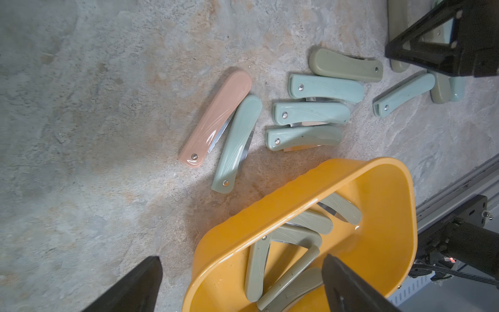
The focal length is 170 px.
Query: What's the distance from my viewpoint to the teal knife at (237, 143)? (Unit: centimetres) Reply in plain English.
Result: I'd say 17.1 centimeters.
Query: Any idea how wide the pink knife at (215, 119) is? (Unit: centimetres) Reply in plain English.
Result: Looks like 1.9 centimeters.
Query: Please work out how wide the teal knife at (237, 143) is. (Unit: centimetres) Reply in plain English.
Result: 2.0 centimeters wide.
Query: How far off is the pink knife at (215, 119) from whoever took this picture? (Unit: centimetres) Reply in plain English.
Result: 15.8 centimeters, roughly.
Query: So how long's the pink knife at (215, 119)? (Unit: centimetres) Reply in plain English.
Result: It's 9.6 centimeters long.
